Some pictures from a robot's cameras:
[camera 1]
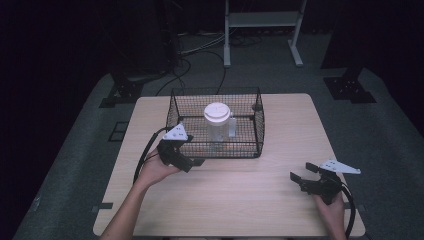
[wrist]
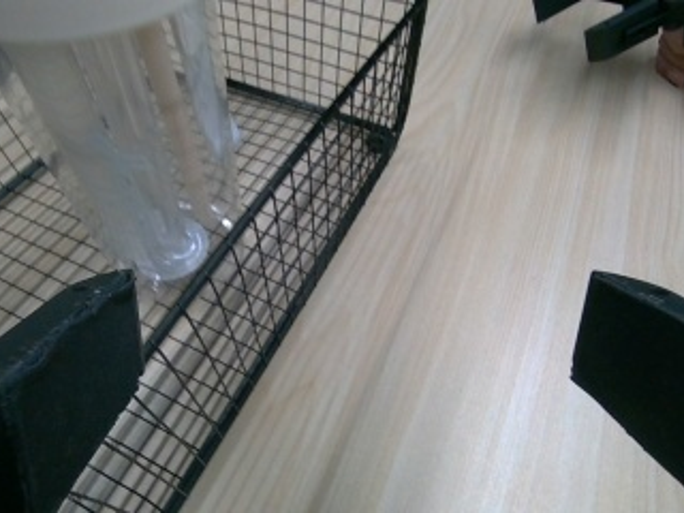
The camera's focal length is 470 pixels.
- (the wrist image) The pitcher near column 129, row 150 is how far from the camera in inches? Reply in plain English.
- Somewhere near 5.9 in.
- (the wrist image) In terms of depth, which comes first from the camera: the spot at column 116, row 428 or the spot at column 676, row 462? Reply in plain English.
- The nearer one is the spot at column 676, row 462.
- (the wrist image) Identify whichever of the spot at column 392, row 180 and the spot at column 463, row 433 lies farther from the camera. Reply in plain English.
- The spot at column 392, row 180 is farther.
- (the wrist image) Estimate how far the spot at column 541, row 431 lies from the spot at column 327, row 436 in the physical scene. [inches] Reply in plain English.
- Around 3.9 in, point to point.
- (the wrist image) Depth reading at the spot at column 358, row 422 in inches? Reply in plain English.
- I'd say 8.6 in.
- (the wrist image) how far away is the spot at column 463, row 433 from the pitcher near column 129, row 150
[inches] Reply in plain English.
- That's roughly 7.2 in.
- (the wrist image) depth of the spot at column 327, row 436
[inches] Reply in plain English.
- Roughly 8.4 in.
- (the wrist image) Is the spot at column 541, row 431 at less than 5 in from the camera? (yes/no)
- no
